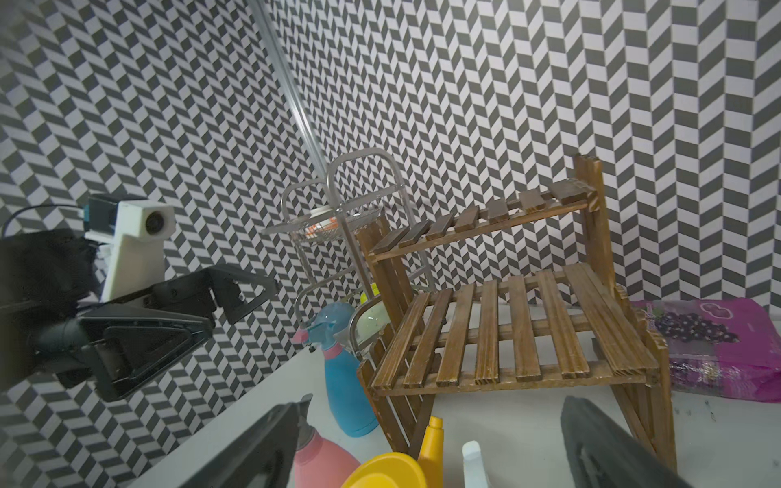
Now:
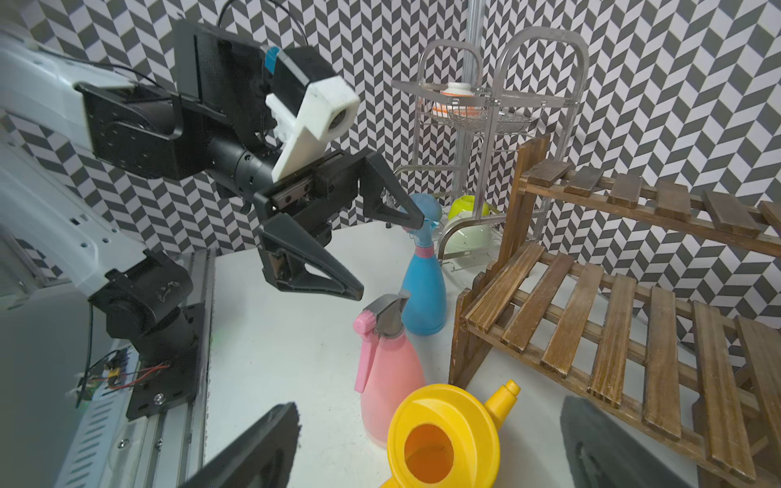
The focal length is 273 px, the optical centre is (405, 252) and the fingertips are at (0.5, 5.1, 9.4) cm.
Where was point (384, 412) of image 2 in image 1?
out of view
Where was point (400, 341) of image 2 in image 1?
[313, 447]
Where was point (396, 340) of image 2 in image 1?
[308, 447]
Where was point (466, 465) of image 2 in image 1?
out of view
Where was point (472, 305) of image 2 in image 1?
[376, 372]
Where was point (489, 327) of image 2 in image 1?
[393, 381]
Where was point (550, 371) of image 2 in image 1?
[446, 386]
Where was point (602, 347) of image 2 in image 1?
[479, 343]
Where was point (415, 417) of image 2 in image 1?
out of view
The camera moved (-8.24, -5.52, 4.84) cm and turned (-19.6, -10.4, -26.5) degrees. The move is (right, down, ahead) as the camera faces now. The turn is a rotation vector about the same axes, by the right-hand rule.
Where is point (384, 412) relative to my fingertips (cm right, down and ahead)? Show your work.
In image 1: out of view, so can't triangulate
Estimated depth ≈ 30.0 cm
Right of the camera ≈ -2.5 cm
Down from the camera ≈ 16.4 cm
Offset = (right, down, depth) - fingertips = (-2.5, 16.4, 30.0) - (0.5, 5.1, 9.4) = (-3.0, 11.3, 20.6) cm
Between the fingers? no
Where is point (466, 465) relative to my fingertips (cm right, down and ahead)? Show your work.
In image 1: out of view, so can't triangulate
Estimated depth ≈ 21.7 cm
Right of the camera ≈ 4.7 cm
Down from the camera ≈ 15.8 cm
Offset = (right, down, depth) - fingertips = (4.7, 15.8, 21.7) - (0.5, 5.1, 9.4) = (4.2, 10.7, 12.3) cm
Between the fingers? no
